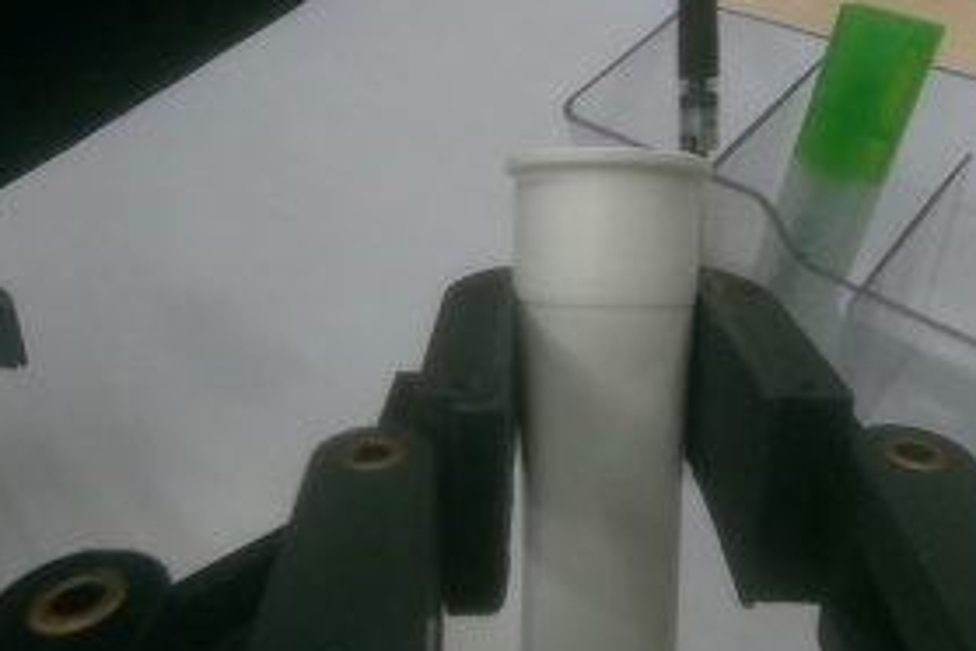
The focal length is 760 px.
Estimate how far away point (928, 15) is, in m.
0.401
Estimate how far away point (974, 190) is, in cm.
19.5
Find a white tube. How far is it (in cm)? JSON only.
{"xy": [603, 197], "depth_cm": 7.6}
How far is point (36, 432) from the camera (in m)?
0.291
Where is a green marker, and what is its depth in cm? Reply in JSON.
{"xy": [883, 43], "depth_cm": 17.8}
